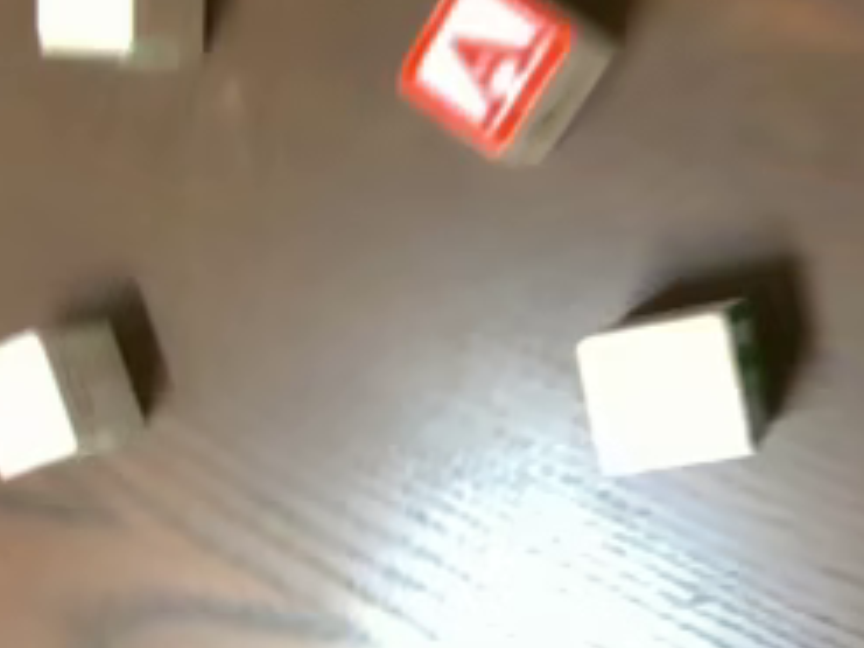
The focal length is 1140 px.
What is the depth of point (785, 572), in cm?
25.8
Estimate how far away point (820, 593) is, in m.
0.26
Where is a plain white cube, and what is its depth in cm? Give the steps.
Position in the image: (666, 369)
Edges: (585, 404), (751, 377)
Size in pixels = sqrt((751 - 585)**2 + (404 - 377)**2) = 168 px
Actual size ~ 3.5 cm
Distance = focal length * actual size / size in pixels = 1140 * 3.5 / 168 = 23.8 cm
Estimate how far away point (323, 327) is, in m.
0.29
